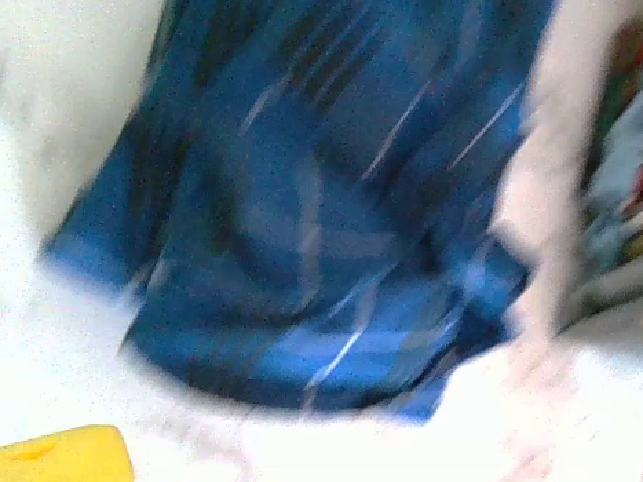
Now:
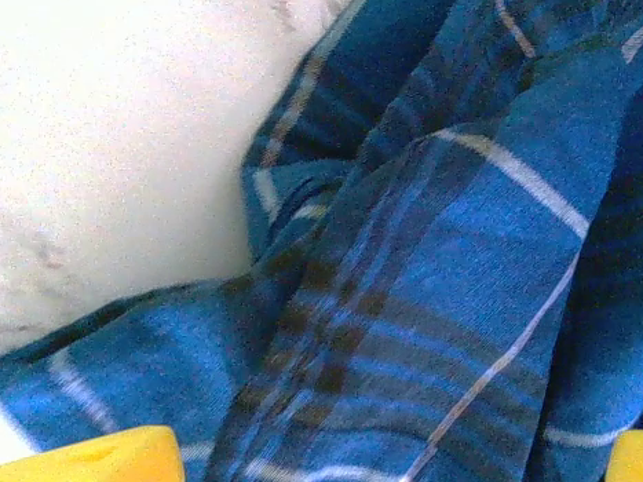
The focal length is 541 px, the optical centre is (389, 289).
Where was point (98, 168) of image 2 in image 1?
[109, 58]
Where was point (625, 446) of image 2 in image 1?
on the gripper
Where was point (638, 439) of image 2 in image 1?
on the gripper
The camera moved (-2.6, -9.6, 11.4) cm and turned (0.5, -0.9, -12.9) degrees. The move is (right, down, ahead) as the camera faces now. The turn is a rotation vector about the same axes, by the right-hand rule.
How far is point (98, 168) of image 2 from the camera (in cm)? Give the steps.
In image 1: (109, 58)
Lens distortion: small
Without the rotation = (109, 58) rotated by (-0.5, 0.9, 12.9) degrees = (178, 10)
Disparity in y = 10 - 168 = -158 px
Pixels from centre = 10 - 289 = -279 px
Depth = (focal length * move down - pixels from centre * move ahead) / disparity = (541 * (-9.6) - (-279) * 11.4) / (-158) = (-5193.6 - (-3180.6)) / (-158) = -2013 / (-158) = 12.7 cm
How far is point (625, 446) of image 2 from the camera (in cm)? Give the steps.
In image 1: it moves with the camera, so can't triangulate
Depth ≈ 8.9 cm
